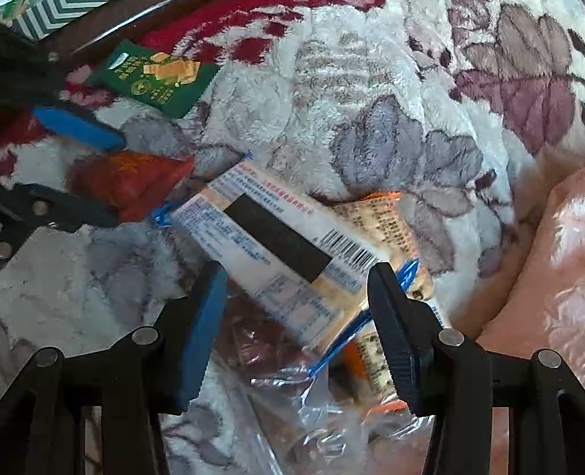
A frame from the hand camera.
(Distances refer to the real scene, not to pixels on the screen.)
Pixel [459, 197] and pixel [317, 36] sit about 169 mm from each other.
Pixel [170, 117] and pixel [191, 440] sit about 204 mm from each other.
Pixel [559, 12] and pixel [476, 189] sit about 215 mm from each other.
